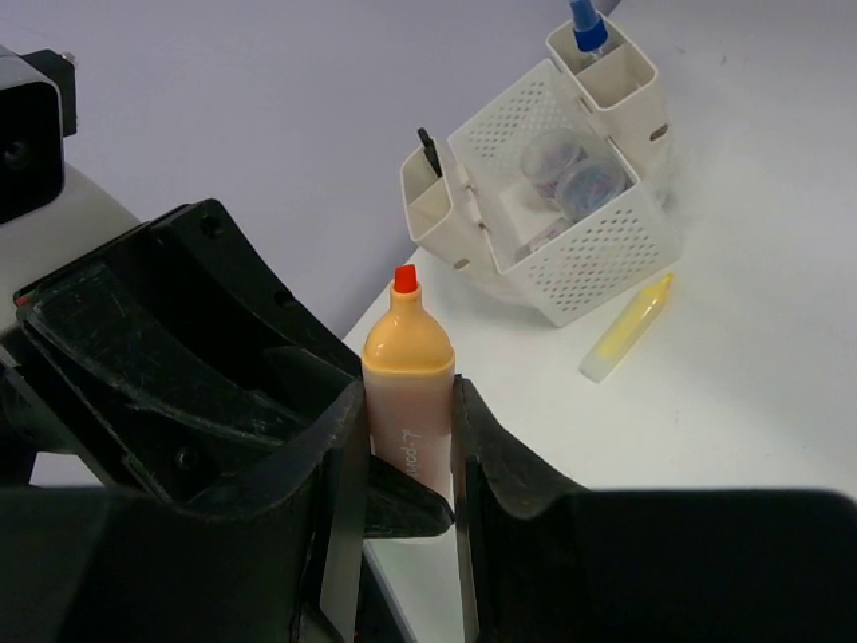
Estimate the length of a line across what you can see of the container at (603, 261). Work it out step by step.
Actual size ~ 18.9 cm
Opposite edges: (472, 276), (661, 93)
Size in the image = sqrt((661 - 472)**2 + (276 - 93)**2) = 263 px
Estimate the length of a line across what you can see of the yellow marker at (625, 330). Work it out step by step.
Actual size ~ 10.6 cm
Opposite edges: (586, 377), (673, 274)
Size in the image = sqrt((673 - 586)**2 + (377 - 274)**2) = 135 px
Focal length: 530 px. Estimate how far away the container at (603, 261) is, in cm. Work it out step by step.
Distance from the camera = focal length * actual size / size in the image = 530 * 18.9 / 263 = 38.1 cm
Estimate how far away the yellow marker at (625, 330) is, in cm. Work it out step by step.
Distance from the camera = focal length * actual size / size in the image = 530 * 10.6 / 135 = 41.6 cm
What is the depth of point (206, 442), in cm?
14.5
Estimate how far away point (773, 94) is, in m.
0.438
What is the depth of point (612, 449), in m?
0.396
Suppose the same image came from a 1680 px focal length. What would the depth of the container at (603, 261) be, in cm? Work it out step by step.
Distance from the camera = focal length * actual size / size in the image = 1680 * 18.9 / 263 = 120.7 cm
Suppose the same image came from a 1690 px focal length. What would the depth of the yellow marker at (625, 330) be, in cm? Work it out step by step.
Distance from the camera = focal length * actual size / size in the image = 1690 * 10.6 / 135 = 132.7 cm
